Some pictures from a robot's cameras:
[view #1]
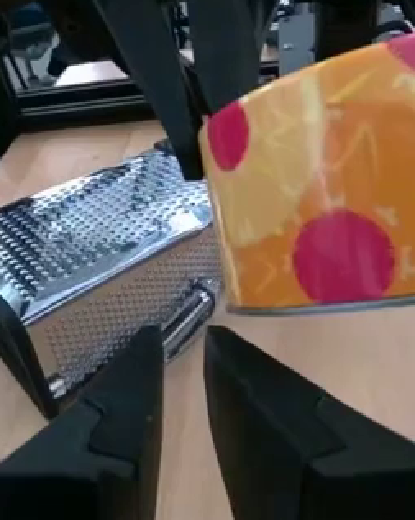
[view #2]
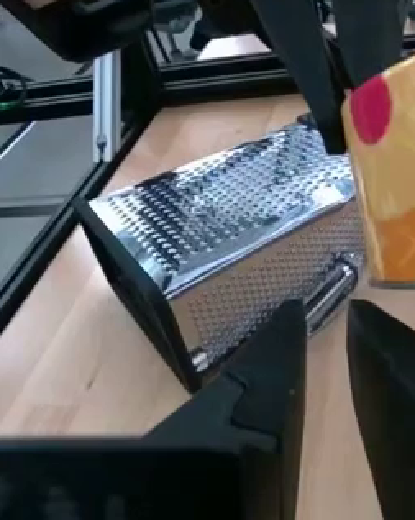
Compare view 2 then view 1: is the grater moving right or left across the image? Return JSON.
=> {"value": "left"}
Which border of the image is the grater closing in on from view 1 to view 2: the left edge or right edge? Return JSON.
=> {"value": "right edge"}
